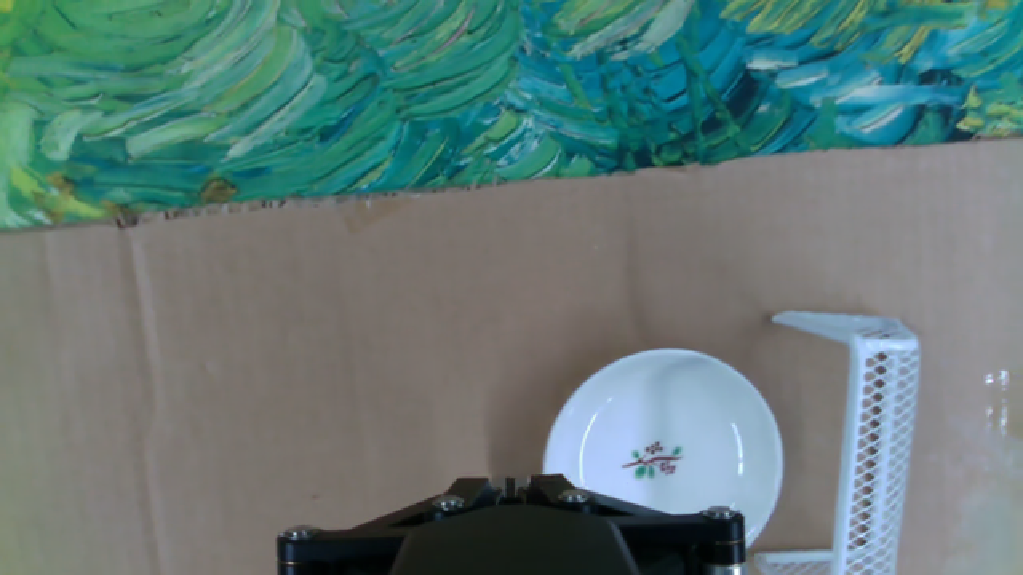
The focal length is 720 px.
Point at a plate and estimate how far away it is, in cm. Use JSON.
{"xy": [665, 438], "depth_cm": 31.3}
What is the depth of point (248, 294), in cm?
29.0
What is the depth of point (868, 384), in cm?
25.7
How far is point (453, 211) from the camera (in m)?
0.297
